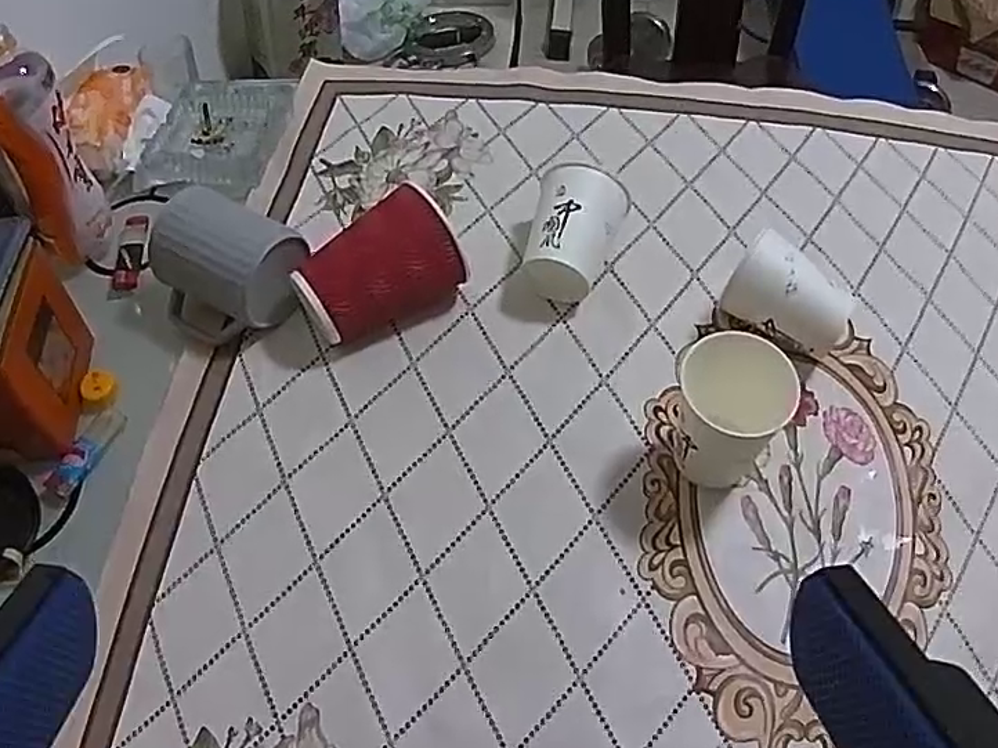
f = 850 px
Query: Which side edge, right or left, could the grey mug reach with the shorter sideways trip?
Result: left
Query: If the robot finishes with the red ribbed cup and moves on to the grey mug, is its sideways motion in the image to the right or left?
Result: left
Query: If someone looked at this image through the back of the sheet, on which side of the red ribbed cup would they see the bottle at (20,98), right or left?
Result: right
Query: If this photo were flipped upside down, would the bottle at (20,98) appear above the grey mug?
Result: no
